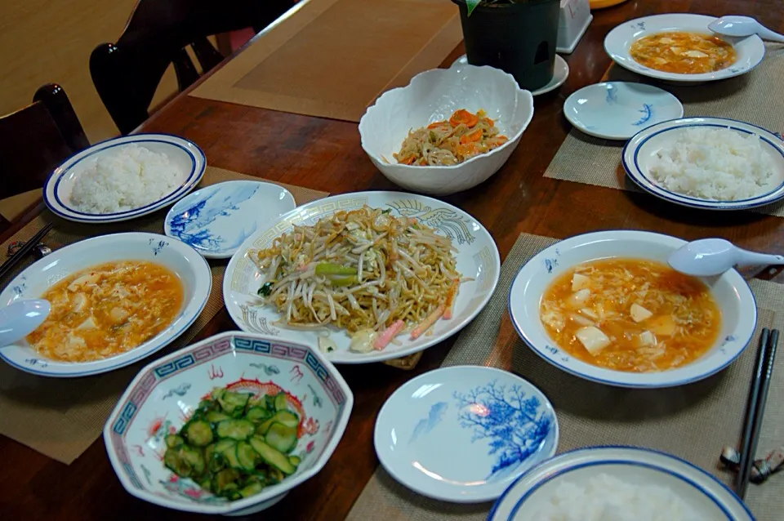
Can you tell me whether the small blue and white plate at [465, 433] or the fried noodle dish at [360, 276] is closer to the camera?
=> The small blue and white plate
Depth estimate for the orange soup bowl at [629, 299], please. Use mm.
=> ~838 mm
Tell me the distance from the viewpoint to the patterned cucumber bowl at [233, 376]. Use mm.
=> ~792 mm
